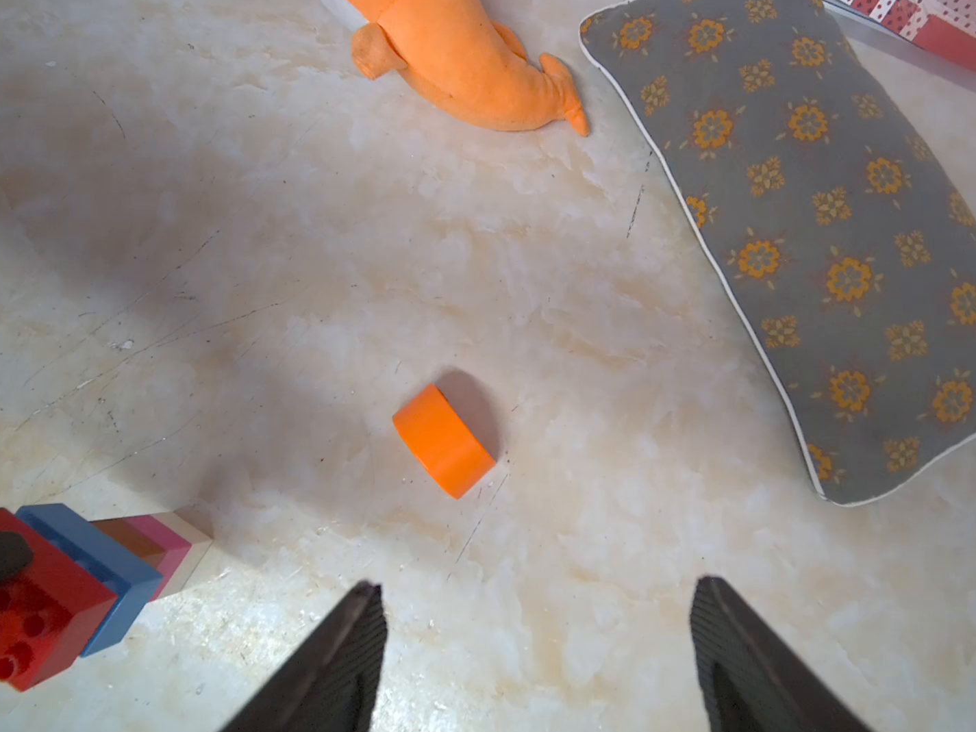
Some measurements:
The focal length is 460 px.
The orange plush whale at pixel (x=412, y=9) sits 33.7 centimetres from the gripper's fingertips.
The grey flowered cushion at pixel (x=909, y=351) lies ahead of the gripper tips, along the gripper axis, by 18.2 centimetres.
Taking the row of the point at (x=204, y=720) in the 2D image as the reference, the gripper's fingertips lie above it.
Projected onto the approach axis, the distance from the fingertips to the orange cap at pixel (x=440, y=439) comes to 15.2 centimetres.
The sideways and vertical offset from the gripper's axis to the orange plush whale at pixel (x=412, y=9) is 8.1 centimetres to the left and 14.3 centimetres up.
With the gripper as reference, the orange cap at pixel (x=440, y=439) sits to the left.
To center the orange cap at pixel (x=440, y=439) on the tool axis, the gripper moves 5.5 centimetres to the left and 6.8 centimetres down.
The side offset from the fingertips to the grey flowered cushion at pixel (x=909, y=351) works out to 21.8 centimetres to the right.
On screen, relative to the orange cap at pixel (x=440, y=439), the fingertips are lower.
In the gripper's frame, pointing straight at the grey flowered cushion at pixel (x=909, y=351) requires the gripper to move down.
